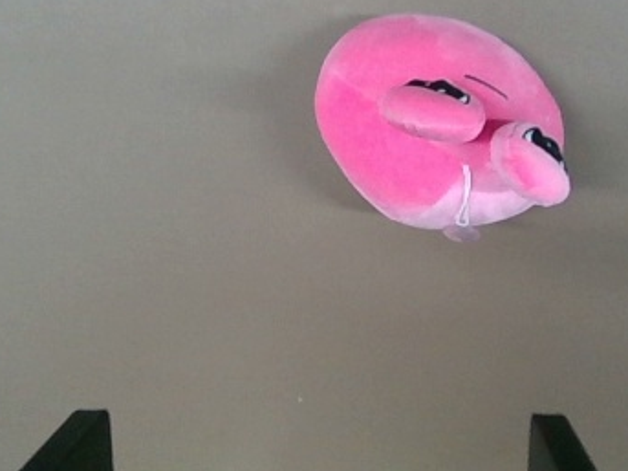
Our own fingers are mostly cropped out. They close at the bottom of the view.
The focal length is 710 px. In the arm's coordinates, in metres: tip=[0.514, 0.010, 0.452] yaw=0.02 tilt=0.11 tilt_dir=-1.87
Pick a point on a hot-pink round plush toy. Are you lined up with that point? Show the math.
Hot-pink round plush toy: pixel (440, 123)
Going straight down, the gripper lands at: (368, 183)
Error right in the image: about 0.044 m
Error up in the image: about 0.051 m
Image right, in the arm's axes = (cos(yaw), sin(yaw)) = (cos(0.02), sin(0.02)) = (1.000, 0.020)
Image up, in the arm's axes = (-sin(yaw), cos(yaw)) = (-0.020, 1.000)
Move = error right * image right + error up * image up = 0.044 * (1.000, 0.020) + 0.051 * (-0.020, 1.000) = (0.043, 0.052) m
New position = tip + move = (0.514, 0.010) + (0.043, 0.052) = (0.557, 0.062) m
Length of the move = sqrt(0.043^2 + 0.052^2) = 0.067 m
Lined up (within 0.02 m)? 0.067 >= 0.02, so no
